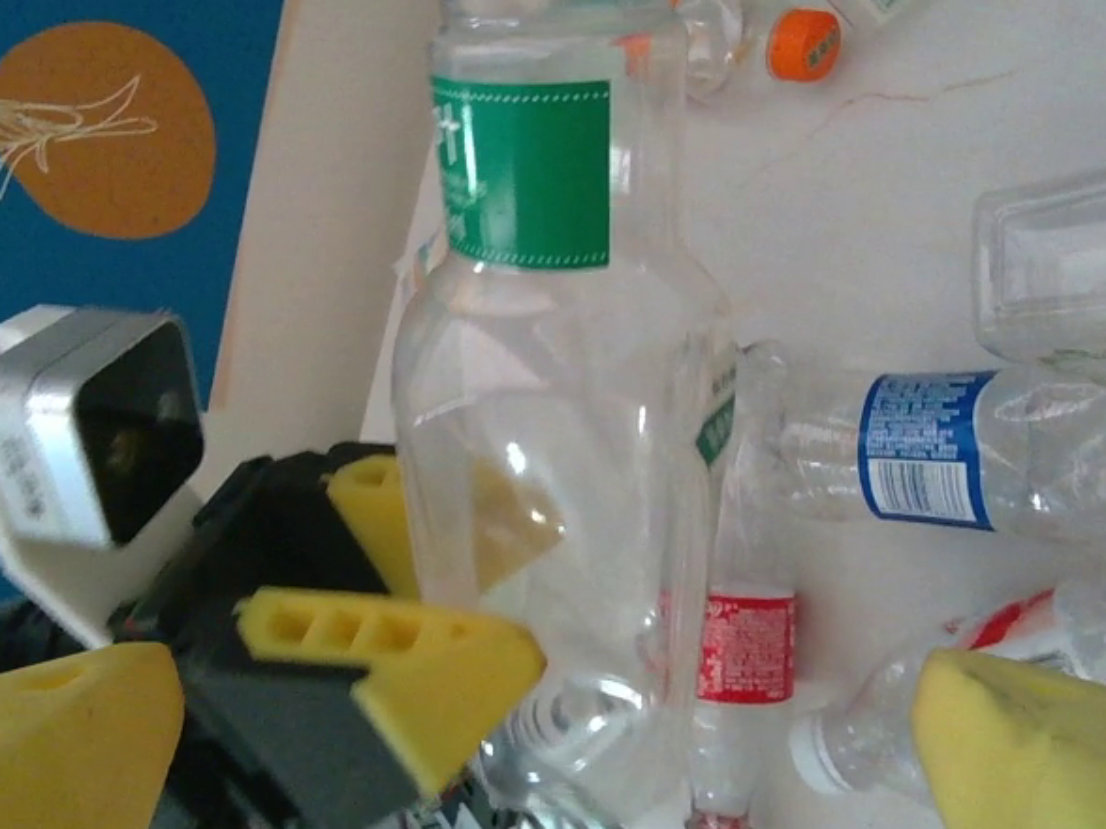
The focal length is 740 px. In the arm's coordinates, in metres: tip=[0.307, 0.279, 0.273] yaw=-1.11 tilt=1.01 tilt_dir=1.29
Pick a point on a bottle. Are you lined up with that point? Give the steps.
Bottle: pixel (540, 455)
Going straight down, the gripper lands at: (1066, 589)
Error right in the image ≈ -0.025 m
Error up in the image ≈ 0.031 m
Image right, in the arm's axes = (cos(yaw), sin(yaw)) = (cos(-1.11), sin(-1.11)) = (0.445, -0.896)
Image up, in the arm's axes = (-sin(yaw), cos(yaw)) = (0.896, 0.445)
Move = error right · image right + error up · image up = -0.025 · (0.445, -0.896) + 0.031 · (0.896, 0.445) = (0.017, 0.036) m
New position = tip + move = (0.307, 0.279) + (0.017, 0.036) = (0.324, 0.315) m
Distance to move = √(0.017² + 0.036²) = 0.040 m
Lined up (within 0.02 m)? 0.040 ≥ 0.02, so no
